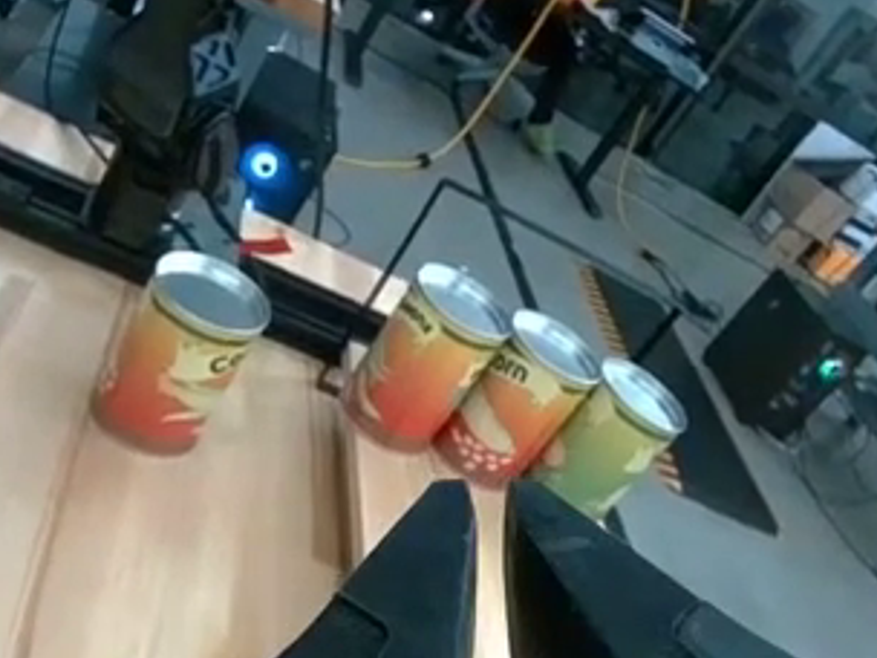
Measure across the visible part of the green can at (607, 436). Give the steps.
Physical span: about 5.5 cm
Endpoints: (576, 415), (647, 464)
Apparent span = sqrt((647 - 576)^2 + (464 - 415)^2) = 86 px
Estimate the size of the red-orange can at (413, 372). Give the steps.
Physical span: about 11.2 cm
Endpoints: (369, 435), (477, 285)
Apparent span = sqrt((477 - 369)^2 + (435 - 285)^2) = 185 px
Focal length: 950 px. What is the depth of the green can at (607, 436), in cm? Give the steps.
Depth = focal length * physical span / apparent span = 950 * 5.5 / 86 = 60.8 cm
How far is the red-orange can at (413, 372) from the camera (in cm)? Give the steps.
Depth = focal length * physical span / apparent span = 950 * 11.2 / 185 = 57.5 cm
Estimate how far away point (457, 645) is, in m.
0.069
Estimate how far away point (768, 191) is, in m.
5.086
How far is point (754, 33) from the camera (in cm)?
466.7
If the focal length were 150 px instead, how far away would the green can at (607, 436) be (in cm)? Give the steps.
Depth = focal length * physical span / apparent span = 150 * 5.5 / 86 = 9.6 cm
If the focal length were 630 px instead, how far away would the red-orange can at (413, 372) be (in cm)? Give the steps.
Depth = focal length * physical span / apparent span = 630 * 11.2 / 185 = 38.1 cm
